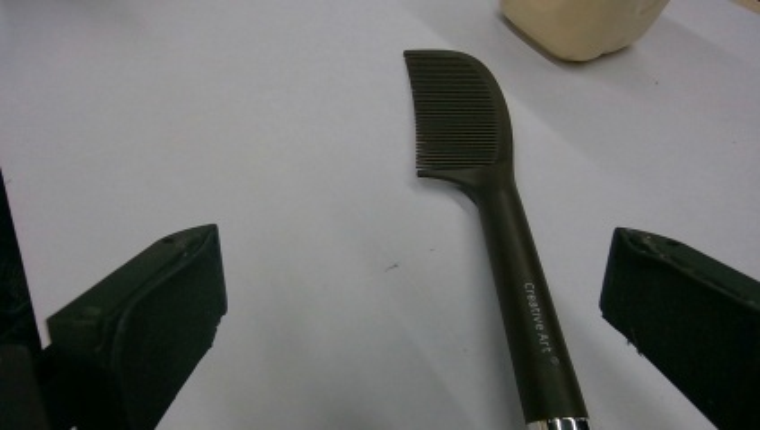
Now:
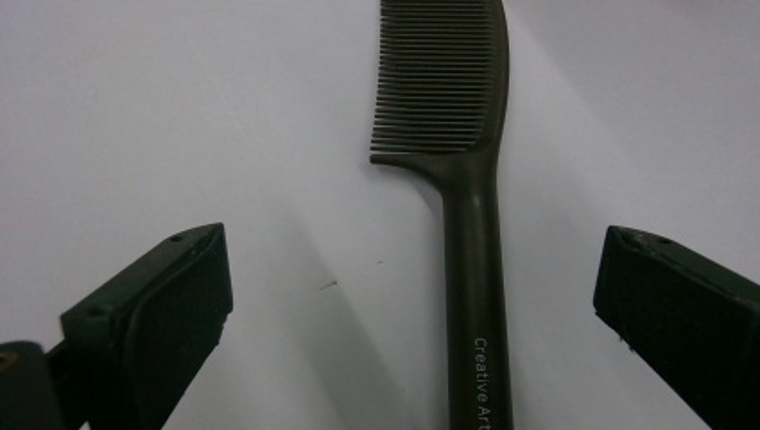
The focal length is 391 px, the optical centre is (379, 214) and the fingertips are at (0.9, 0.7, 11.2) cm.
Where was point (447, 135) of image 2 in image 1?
[472, 156]
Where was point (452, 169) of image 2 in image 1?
[480, 177]
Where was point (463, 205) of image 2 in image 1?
[493, 199]
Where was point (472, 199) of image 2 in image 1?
[499, 193]
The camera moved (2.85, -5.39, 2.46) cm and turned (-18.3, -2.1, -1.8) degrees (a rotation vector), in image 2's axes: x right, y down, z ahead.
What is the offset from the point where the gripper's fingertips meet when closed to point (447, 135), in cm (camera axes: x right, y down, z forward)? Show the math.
Same point in image 1: (472, 156)
Lens distortion: small
Without the rotation = (472, 156) rotated by (18.3, 2.1, 1.8) degrees = (502, 19)
Shift in y = 19 - 135 = -116 px
Pixels from centre = 19 - 214 = -195 px
Depth = (focal length * move down - pixels from centre * move ahead) / shift = (391 * (-5.39) - (-195) * 2.46) / (-116) = (-2107.49 - (-479.7)) / (-116) = -1627.79 / (-116) = 14.0 cm
Right of the camera = (x - centre x) * depth / focal length = (447 - 379) * 14.0 / 391 = 2.4 cm
Down from the camera = (y - centre y) * depth / focal length = (135 - 214) * 14.0 / 391 = -2.8 cm
From the fingertips = (right, down, depth) - fingertips = (2.4, -2.8, 14.0) - (0.9, 0.7, 11.2) = (1.5, -3.5, 2.8) cm
Between the fingers? no
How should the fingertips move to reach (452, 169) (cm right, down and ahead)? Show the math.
Same point in image 1: (480, 177)
Lens distortion: small
Without the rotation = (480, 177) rotated by (18.3, 2.1, 1.8) degrees = (508, 45)
Shift in y = 45 - 169 = -124 px
Pixels from centre = 45 - 214 = -169 px
Depth = (focal length * move down - pixels from centre * move ahead) / shift = (391 * (-5.39) - (-169) * 2.46) / (-124) = (-2107.49 - (-415.74)) / (-124) = -1691.75 / (-124) = 13.6 cm
Right of the camera = (x - centre x) * depth / focal length = (452 - 379) * 13.6 / 391 = 2.5 cm
Down from the camera = (y - centre y) * depth / focal length = (169 - 214) * 13.6 / 391 = -1.6 cm
From the fingertips = (right, down, depth) - fingertips = (2.5, -1.6, 13.6) - (0.9, 0.7, 11.2) = (1.6, -2.3, 2.4) cm
Between the fingers? no
